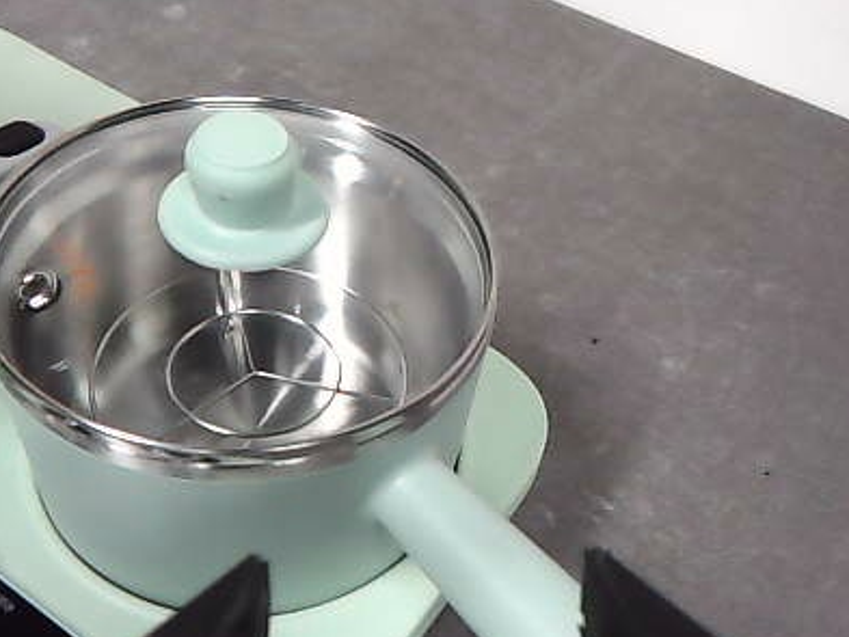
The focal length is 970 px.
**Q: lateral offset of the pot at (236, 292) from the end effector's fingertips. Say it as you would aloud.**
left: sixty-six millimetres

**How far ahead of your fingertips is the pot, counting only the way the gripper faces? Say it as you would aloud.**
two hundred twenty-one millimetres

